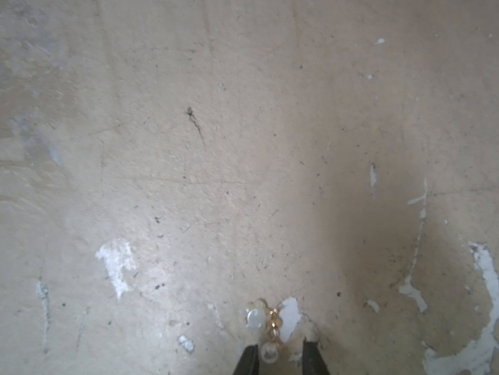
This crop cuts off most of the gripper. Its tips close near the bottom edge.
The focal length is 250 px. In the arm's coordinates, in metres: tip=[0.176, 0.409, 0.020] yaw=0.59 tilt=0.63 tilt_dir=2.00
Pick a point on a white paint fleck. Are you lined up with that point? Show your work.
White paint fleck: at (290, 316)
Spot straight below the gripper: (278, 350)
Gap right in the image: about 0.005 m
Gap up in the image: about 0.013 m
Image right, in the arm's axes = (cos(yaw), sin(yaw)) = (cos(0.59), sin(0.59)) = (0.831, 0.556)
Image up, in the arm's axes = (-sin(yaw), cos(yaw)) = (-0.556, 0.831)
Move = gap right * image right + gap up * image up = 0.005 * (0.831, 0.556) + 0.013 * (-0.556, 0.831) = (-0.003, 0.014) m
Goal = tip + move = (0.176, 0.409) + (-0.003, 0.014) = (0.173, 0.423) m
Distance to move = sqrt((-0.003)^2 + 0.014^2) = 0.014 m
Lined up (within 0.02 m)? 0.014 < 0.02, so yes
